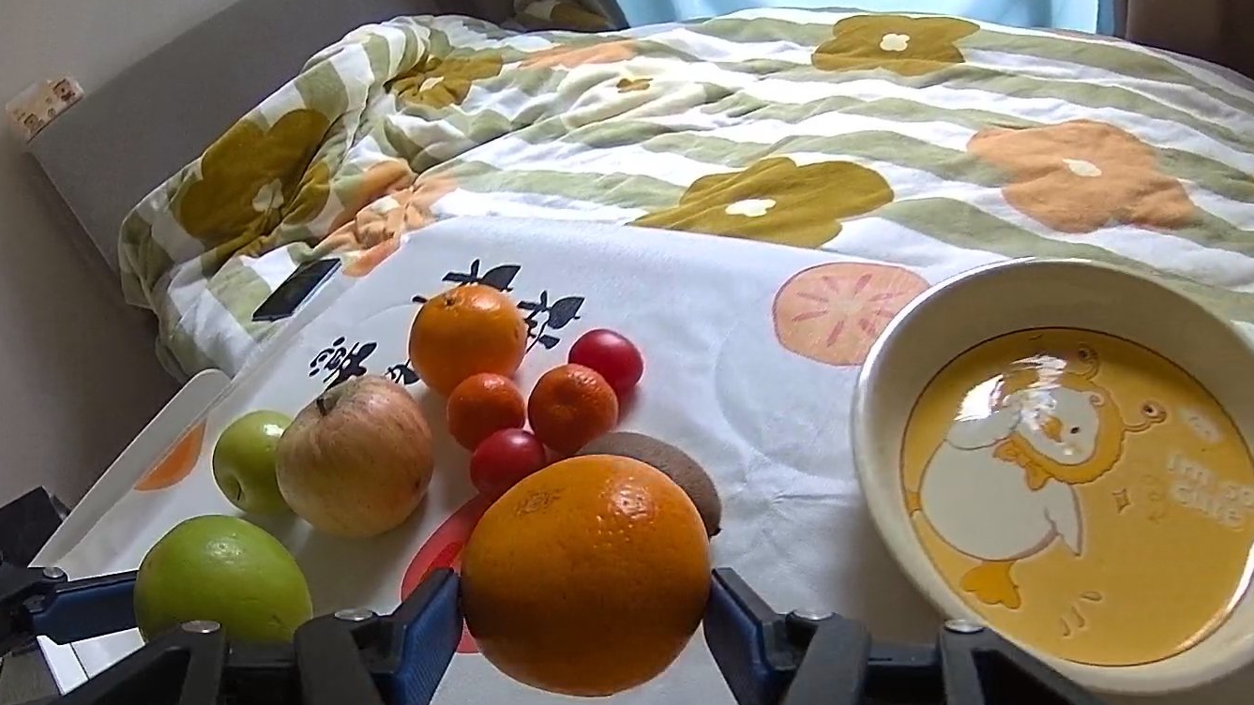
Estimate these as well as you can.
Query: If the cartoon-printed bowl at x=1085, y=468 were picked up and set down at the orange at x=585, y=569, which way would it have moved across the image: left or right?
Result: Left.
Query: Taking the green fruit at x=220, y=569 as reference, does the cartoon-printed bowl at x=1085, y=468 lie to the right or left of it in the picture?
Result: Right.
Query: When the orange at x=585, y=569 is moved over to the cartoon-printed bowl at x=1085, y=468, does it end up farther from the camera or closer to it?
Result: Farther.
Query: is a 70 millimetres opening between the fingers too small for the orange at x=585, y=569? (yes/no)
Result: No.
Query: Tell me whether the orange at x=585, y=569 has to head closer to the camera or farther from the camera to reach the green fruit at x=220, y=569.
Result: Farther.
